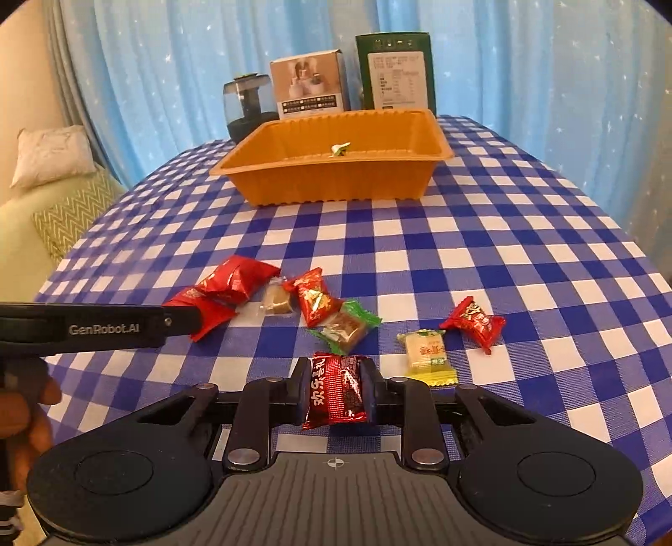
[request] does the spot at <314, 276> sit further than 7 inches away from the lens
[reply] Yes.
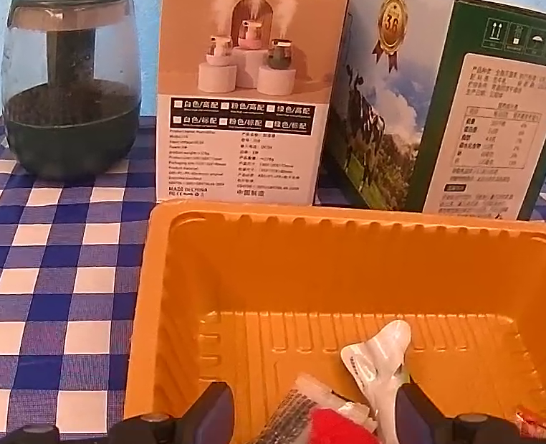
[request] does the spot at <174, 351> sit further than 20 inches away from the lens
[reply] No.
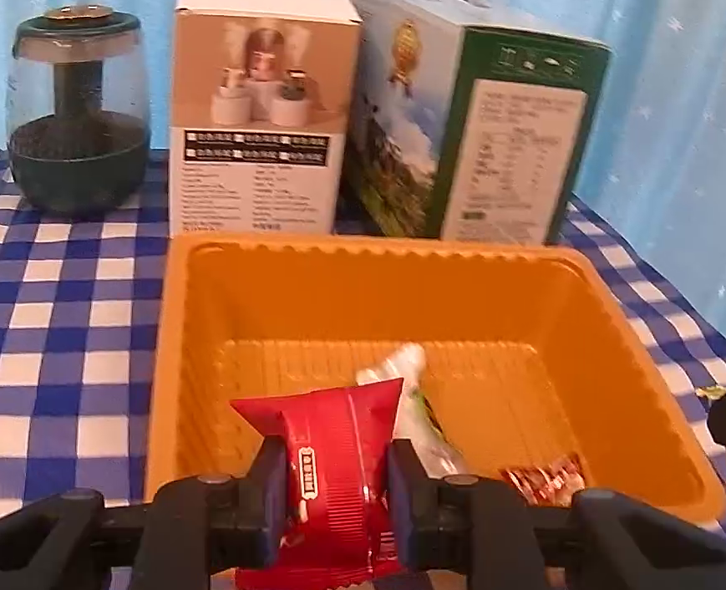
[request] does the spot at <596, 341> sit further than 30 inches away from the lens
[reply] No.
